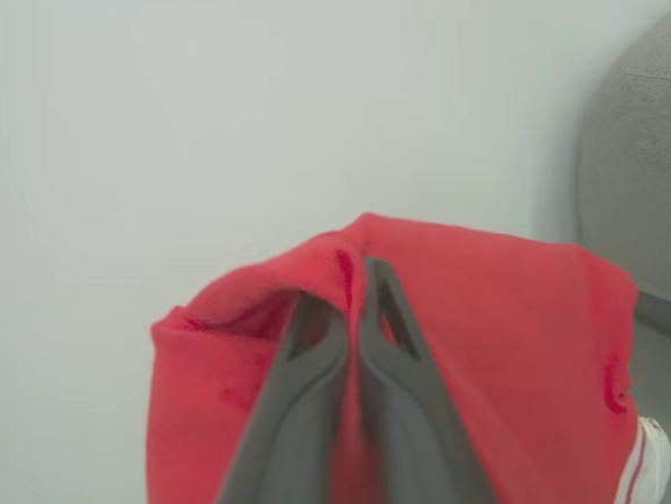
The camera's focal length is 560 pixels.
<question>what is distance of the spot at (x=475, y=5) to the camera
Give it in inches.</question>
<answer>Approximately 16.9 inches.</answer>
<question>distance the spot at (x=475, y=5) and the spot at (x=143, y=61)
Give it in inches.</question>
<answer>Straight line: 10.5 inches.</answer>
<question>Estimate how far from the lens the spot at (x=107, y=131) is. Give it in inches.</question>
<answer>About 12.7 inches.</answer>
<question>I want to know how far the spot at (x=265, y=153) is from the camera. Give it in inches.</question>
<answer>Roughly 15.0 inches from the viewpoint.</answer>
